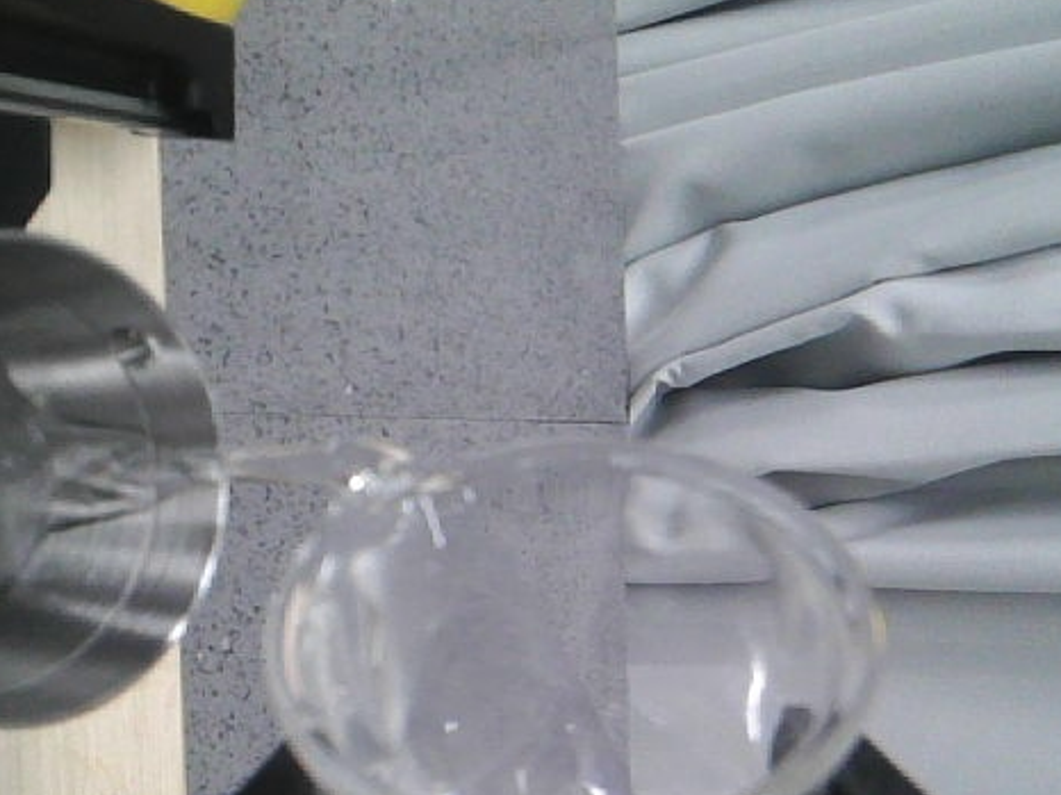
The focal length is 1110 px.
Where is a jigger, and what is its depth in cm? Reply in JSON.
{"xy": [37, 490], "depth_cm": 12.3}
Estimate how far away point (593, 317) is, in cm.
55.4
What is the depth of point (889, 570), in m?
0.523
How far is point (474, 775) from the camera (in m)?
0.144
